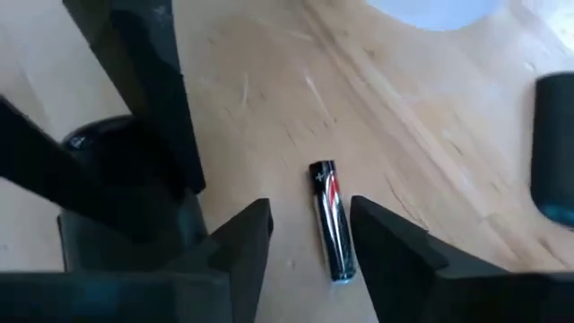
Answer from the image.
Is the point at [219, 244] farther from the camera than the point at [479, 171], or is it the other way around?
point at [479, 171]
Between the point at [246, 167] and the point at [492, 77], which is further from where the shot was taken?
point at [492, 77]
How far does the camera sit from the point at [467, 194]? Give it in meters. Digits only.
0.11
